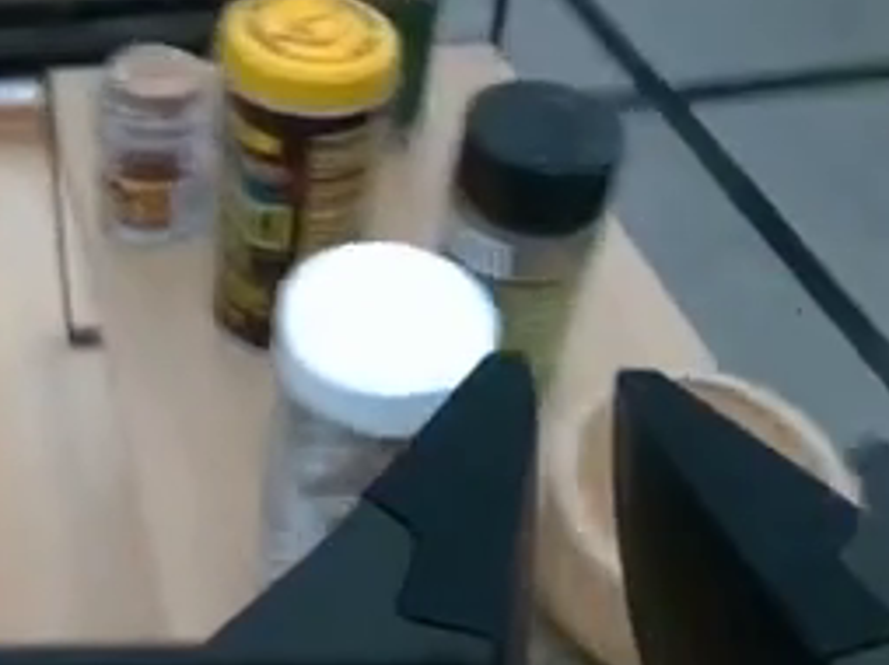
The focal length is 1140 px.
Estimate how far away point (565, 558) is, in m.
0.21
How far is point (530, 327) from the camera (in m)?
0.32
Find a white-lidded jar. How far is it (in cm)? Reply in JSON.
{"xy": [383, 320], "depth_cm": 23.3}
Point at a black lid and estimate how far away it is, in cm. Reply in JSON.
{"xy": [540, 152], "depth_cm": 29.1}
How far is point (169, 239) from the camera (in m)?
0.39
